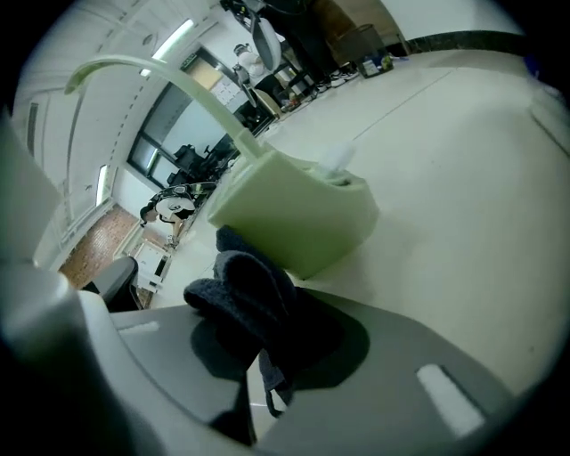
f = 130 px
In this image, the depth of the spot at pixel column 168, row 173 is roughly 288.7 centimeters.
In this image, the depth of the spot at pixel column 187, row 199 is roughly 153.8 centimeters.
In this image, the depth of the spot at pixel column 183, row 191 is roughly 148.2 centimeters.
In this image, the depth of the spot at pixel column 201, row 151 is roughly 285.5 centimeters.
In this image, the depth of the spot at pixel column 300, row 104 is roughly 133.0 centimeters.
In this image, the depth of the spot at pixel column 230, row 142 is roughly 288.9 centimeters.
